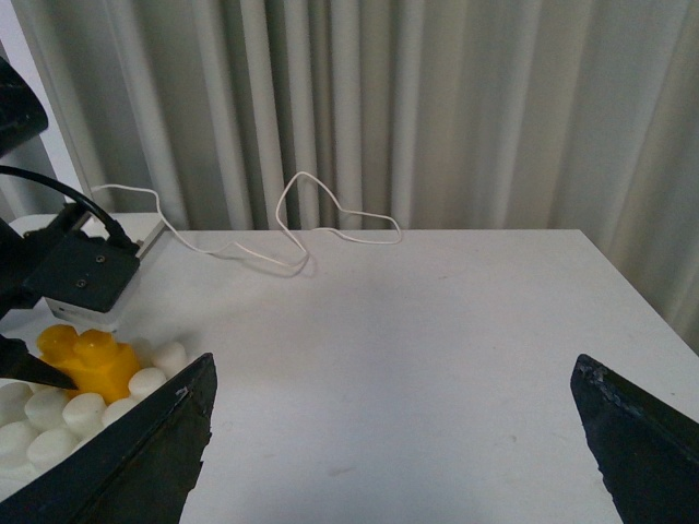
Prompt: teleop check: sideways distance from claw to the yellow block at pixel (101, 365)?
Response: left 184 millimetres

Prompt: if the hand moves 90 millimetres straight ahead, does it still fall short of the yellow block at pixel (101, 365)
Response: yes

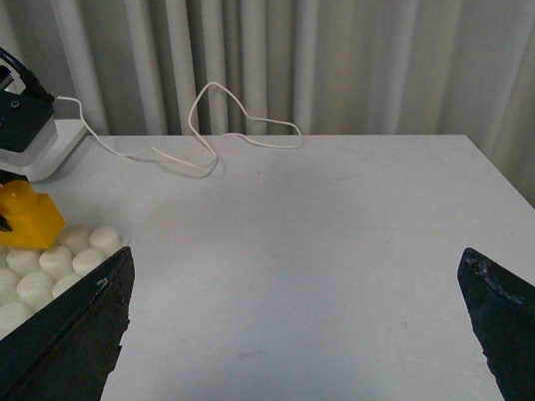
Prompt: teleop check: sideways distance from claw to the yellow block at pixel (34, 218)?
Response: left 187 millimetres

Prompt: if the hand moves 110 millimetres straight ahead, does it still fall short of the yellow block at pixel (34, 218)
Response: yes

